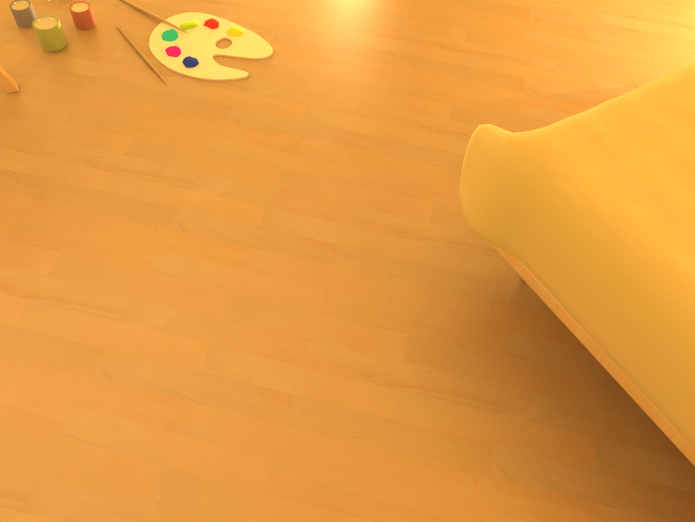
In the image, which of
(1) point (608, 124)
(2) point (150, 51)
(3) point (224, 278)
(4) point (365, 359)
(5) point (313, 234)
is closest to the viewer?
(1) point (608, 124)

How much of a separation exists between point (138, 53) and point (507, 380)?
139cm

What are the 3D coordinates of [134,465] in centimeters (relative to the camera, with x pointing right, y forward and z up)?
(-39, 110, -37)

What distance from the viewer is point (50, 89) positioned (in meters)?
1.67

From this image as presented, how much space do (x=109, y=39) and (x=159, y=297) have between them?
954 mm

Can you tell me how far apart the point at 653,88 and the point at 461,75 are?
75cm

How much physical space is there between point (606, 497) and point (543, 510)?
0.13m

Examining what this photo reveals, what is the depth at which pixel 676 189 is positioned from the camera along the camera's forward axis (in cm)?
101

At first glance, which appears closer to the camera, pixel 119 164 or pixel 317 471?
pixel 317 471

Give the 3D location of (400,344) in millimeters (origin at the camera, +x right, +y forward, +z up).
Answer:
(114, 1284, -177)

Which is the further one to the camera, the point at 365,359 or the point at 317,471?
the point at 365,359

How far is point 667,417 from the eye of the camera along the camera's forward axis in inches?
36.8

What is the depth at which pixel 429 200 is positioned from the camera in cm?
153

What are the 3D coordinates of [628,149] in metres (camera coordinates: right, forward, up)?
(0.49, 1.06, 0.20)

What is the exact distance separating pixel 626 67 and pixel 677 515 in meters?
1.38

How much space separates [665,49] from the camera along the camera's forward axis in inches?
78.4

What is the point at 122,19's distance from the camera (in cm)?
188

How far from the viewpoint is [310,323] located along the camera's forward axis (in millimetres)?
1299

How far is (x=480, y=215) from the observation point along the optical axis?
43.4 inches

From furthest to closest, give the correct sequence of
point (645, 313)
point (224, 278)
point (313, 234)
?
point (313, 234) > point (224, 278) > point (645, 313)

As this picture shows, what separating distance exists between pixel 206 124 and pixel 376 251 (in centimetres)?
61

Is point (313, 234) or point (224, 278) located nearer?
point (224, 278)

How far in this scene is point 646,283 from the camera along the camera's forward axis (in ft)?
2.98
